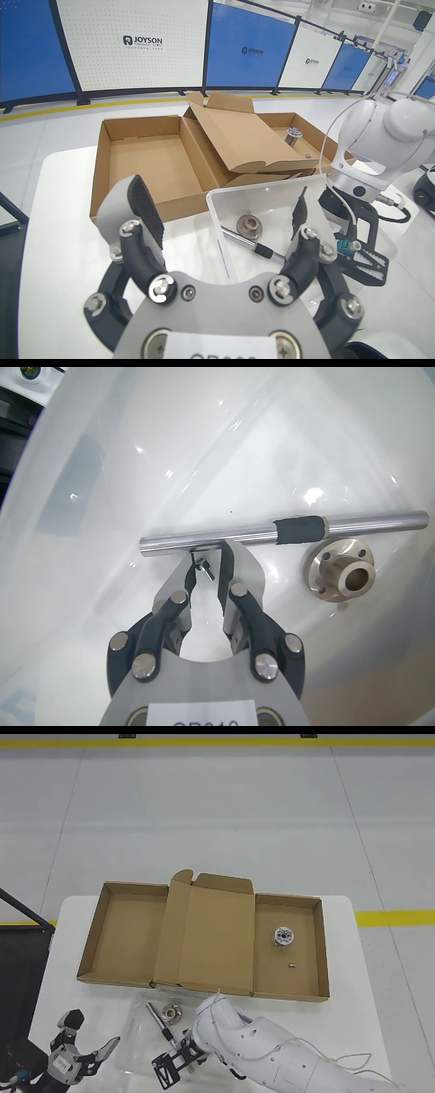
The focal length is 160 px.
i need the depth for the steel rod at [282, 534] ~0.125 meters
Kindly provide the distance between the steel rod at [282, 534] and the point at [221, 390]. ~0.114 meters
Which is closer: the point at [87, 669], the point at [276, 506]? the point at [276, 506]
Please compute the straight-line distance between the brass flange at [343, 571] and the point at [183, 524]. ~0.130 meters
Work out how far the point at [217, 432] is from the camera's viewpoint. ~0.119 meters
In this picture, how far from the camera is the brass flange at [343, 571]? ~0.117 meters
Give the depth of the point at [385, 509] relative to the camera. ~0.131 meters
